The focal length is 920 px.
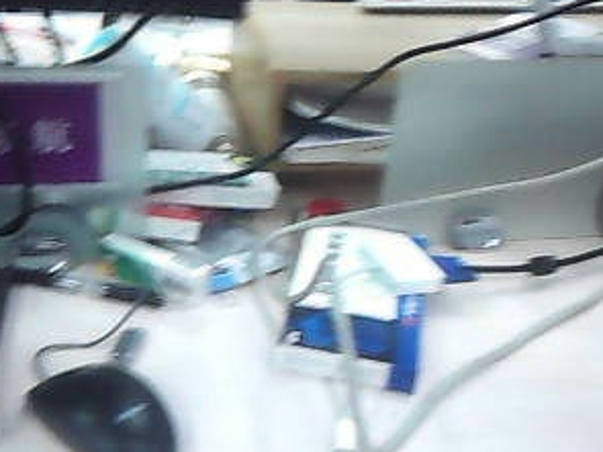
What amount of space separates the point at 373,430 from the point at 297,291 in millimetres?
132

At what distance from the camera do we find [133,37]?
2.589 feet

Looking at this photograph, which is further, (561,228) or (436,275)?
(561,228)

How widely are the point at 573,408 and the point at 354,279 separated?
17.6cm

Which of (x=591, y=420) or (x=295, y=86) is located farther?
(x=295, y=86)

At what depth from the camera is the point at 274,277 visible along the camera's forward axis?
73.7 cm

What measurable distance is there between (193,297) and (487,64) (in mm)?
292

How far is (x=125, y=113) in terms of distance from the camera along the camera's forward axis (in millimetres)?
673

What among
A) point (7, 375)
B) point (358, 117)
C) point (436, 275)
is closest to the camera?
point (7, 375)

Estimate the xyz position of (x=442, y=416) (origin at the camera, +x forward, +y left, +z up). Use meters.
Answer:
(0.608, -0.091, -0.124)

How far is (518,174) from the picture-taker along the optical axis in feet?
2.62

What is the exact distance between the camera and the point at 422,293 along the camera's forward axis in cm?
69.5

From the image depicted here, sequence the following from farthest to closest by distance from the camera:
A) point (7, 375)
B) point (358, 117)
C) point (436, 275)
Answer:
point (358, 117), point (436, 275), point (7, 375)

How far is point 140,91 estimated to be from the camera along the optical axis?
0.67 meters

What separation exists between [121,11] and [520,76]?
387 mm

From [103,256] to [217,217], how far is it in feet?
0.36

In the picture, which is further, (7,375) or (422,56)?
(422,56)

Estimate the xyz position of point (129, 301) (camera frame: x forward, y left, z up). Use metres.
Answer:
(0.689, 0.129, -0.057)

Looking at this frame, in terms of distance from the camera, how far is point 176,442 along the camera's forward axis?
532mm

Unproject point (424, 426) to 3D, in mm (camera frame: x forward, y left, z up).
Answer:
(595, -78, -128)

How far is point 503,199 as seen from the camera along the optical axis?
806 millimetres

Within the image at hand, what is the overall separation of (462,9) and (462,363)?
0.43 meters

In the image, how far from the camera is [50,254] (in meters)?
0.71
